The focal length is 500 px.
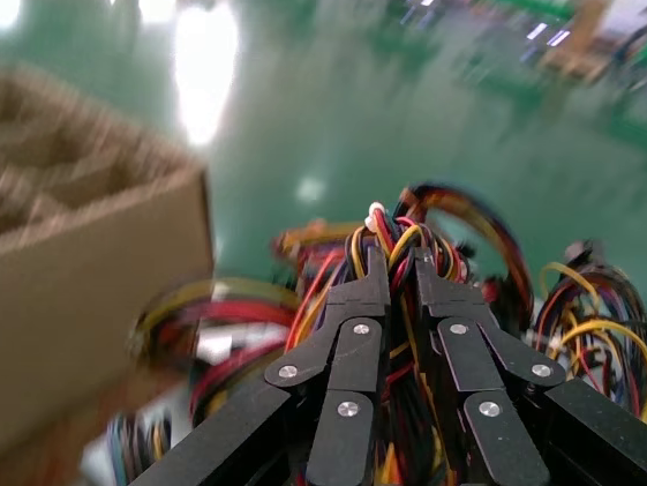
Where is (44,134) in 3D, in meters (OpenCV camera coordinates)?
(-0.249, -0.097, 0.476)

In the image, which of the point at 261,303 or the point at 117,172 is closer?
the point at 261,303

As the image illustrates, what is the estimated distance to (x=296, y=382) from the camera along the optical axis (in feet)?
0.320

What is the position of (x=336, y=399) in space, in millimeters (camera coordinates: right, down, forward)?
(2, 29, 91)

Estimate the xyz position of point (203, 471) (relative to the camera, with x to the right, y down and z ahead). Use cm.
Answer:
(-1.8, 3.5, 7.7)

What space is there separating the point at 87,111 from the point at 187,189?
141 millimetres

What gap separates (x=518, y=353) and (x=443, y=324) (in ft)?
0.059

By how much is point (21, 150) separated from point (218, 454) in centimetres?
47.6

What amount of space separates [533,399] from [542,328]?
227 millimetres

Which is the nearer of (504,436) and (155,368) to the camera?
(504,436)

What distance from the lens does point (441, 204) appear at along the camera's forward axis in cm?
32.3

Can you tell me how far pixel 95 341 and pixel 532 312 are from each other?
303mm

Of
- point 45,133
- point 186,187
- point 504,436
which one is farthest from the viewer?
point 45,133

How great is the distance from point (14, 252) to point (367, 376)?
272mm

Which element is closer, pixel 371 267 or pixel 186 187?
pixel 371 267

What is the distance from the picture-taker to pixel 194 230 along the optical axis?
414mm

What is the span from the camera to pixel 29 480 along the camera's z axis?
399 millimetres

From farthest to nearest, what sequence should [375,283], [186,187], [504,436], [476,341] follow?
[186,187], [375,283], [476,341], [504,436]

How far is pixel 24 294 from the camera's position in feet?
1.018

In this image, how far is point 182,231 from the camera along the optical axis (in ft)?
1.322

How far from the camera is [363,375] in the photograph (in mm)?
97

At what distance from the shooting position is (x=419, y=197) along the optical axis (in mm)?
322

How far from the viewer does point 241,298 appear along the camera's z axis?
11.32 inches
